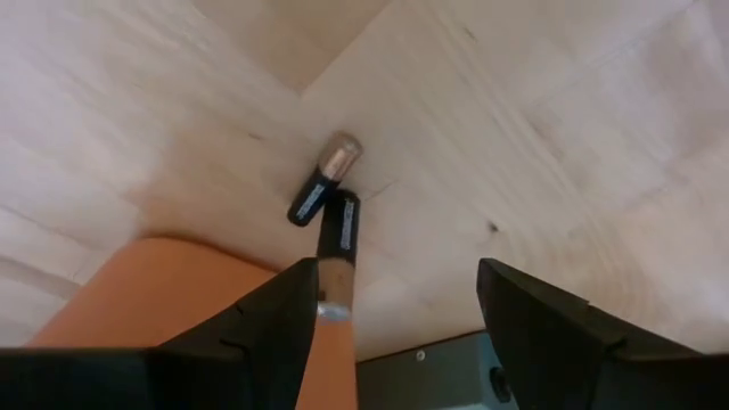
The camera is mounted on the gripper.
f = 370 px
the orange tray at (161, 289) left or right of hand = left
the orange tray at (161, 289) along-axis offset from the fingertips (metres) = 0.03
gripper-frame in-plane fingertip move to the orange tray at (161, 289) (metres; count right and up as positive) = (-0.09, -0.03)
